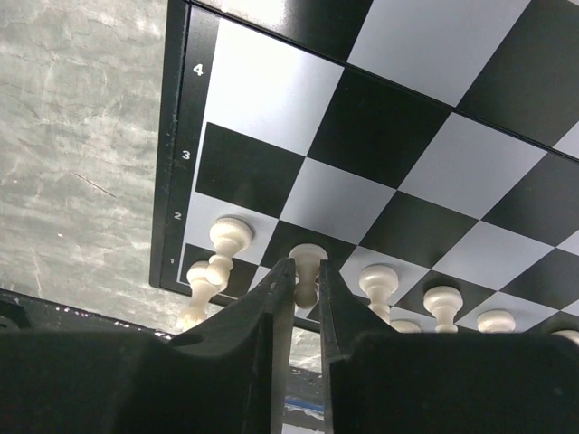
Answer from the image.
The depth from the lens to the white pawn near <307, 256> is 15.0 centimeters.
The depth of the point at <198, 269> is 17.0 centimeters.
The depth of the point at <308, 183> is 13.1 centimeters.
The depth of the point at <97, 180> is 17.2 centimeters.
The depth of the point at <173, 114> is 12.1 centimeters.
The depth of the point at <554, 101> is 9.6 centimeters.
